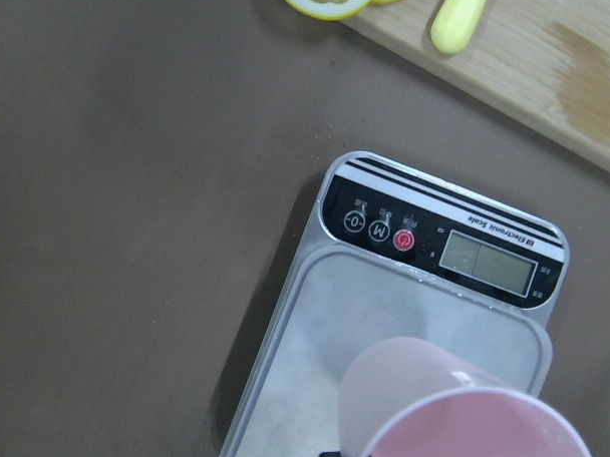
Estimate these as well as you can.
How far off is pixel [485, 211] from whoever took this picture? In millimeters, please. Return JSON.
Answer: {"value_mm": 259}
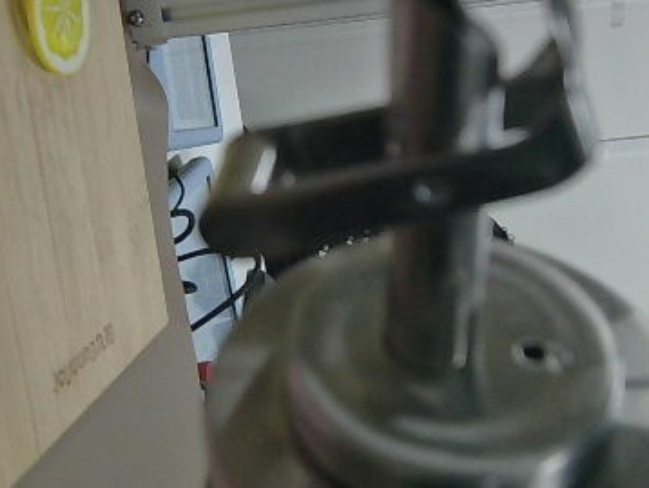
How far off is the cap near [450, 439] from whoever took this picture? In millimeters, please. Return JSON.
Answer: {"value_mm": 128}
